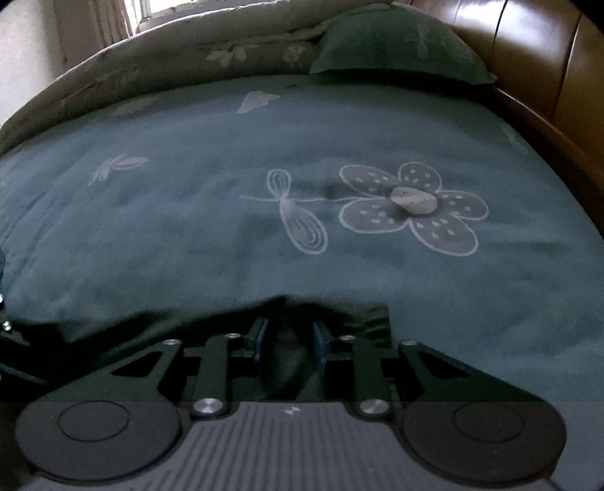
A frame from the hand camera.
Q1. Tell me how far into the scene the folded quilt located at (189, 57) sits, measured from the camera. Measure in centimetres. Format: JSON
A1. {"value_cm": 62}

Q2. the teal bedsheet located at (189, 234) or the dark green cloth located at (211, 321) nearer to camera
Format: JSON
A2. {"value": "dark green cloth"}

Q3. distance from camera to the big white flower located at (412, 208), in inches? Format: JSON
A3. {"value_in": 10}

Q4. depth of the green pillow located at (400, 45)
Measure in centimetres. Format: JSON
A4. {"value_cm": 46}

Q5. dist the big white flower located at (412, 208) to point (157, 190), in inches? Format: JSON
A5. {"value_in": 11}

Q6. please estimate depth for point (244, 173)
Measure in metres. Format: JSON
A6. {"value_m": 0.29}

